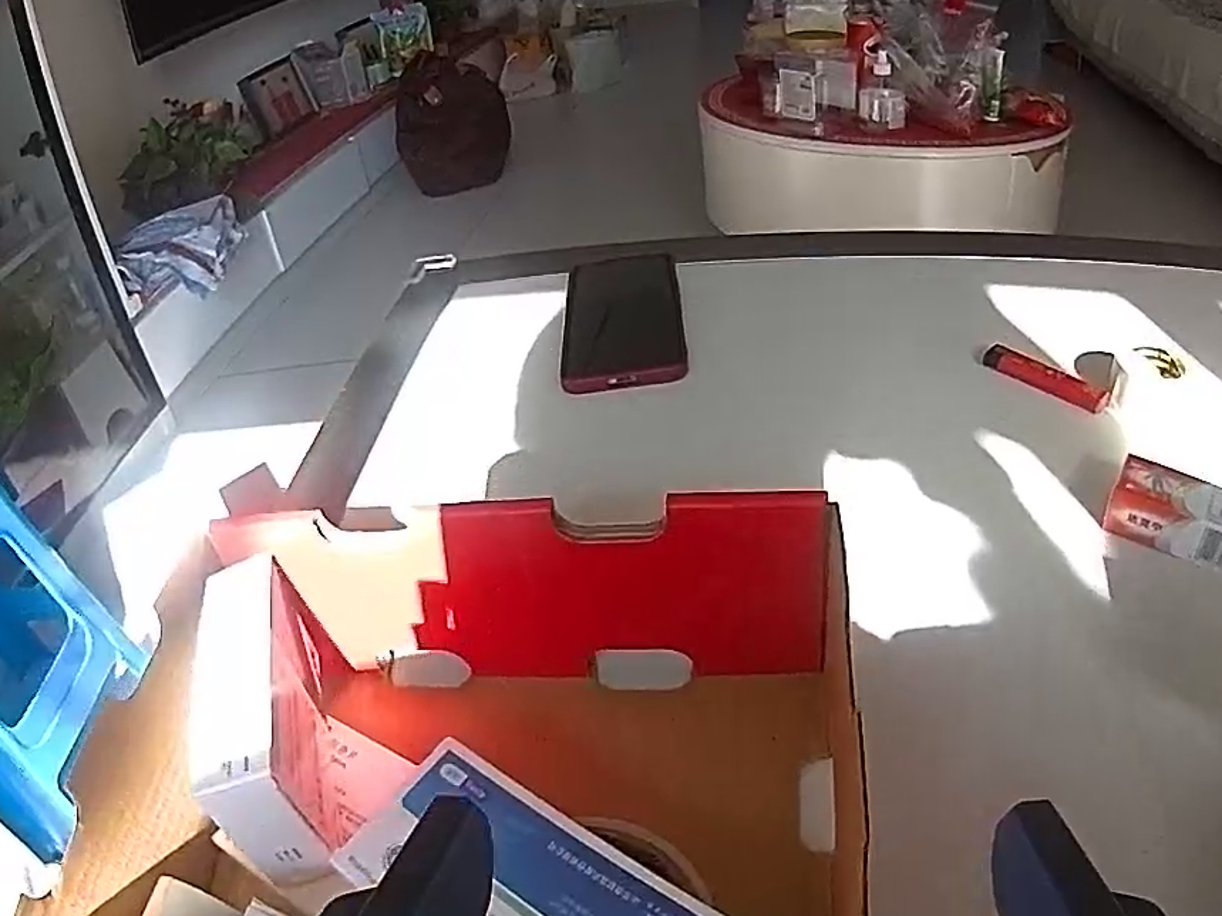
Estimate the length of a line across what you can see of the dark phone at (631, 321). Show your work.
True span ≈ 7.8 cm
Edge pixels: (562, 331), (682, 315)
Apparent span = √((682 − 562)² + (331 − 315)²) = 121 px
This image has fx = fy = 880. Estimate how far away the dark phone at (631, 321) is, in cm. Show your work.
Depth = focal length × true span / apparent span = 880 × 7.8 / 121 = 56.7 cm
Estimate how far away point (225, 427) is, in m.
1.494
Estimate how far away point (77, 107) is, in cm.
124.5
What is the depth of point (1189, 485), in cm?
37.8
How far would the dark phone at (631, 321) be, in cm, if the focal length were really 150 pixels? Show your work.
Depth = focal length × true span / apparent span = 150 × 7.8 / 121 = 9.7 cm
